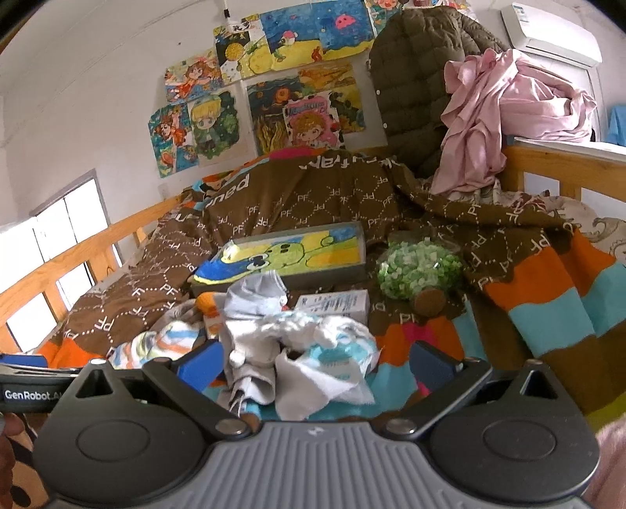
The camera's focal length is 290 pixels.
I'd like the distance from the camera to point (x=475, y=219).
45.1 centimetres.
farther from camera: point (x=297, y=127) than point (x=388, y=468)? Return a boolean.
True
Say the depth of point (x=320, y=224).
77.5 centimetres.
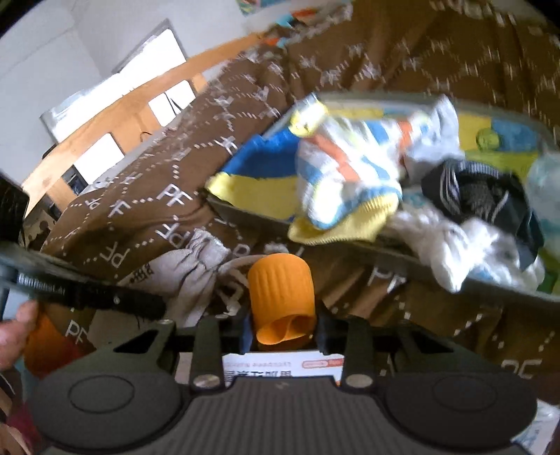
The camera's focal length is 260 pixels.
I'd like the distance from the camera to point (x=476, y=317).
13.3 centimetres.
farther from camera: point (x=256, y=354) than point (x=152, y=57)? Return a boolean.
False
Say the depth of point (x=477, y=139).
23.1 centimetres.
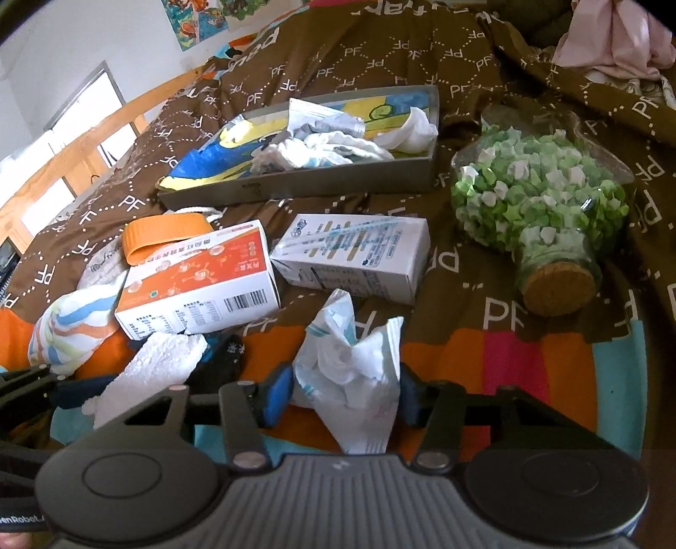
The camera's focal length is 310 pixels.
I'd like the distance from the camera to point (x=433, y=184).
26.1 centimetres.
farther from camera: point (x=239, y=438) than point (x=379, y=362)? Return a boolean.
False
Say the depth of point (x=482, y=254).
21.0 centimetres.
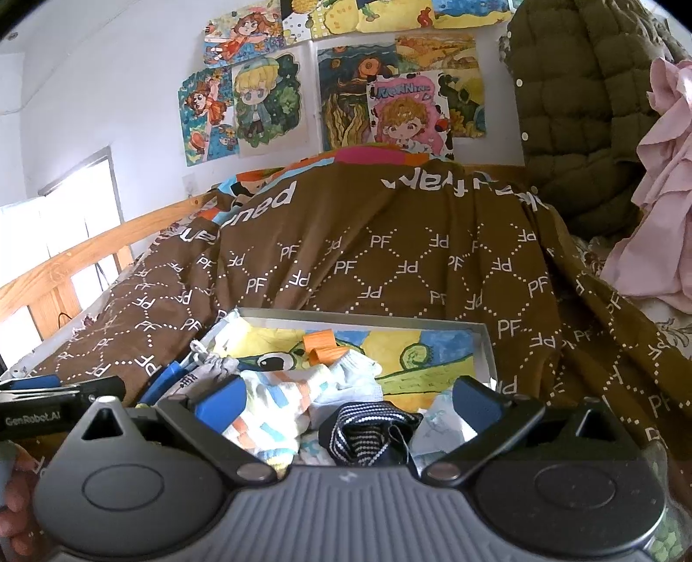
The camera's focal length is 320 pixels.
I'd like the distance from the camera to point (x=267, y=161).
105.4 centimetres.
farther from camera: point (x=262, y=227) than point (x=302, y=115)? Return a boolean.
False
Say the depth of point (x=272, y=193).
67.4 centimetres.
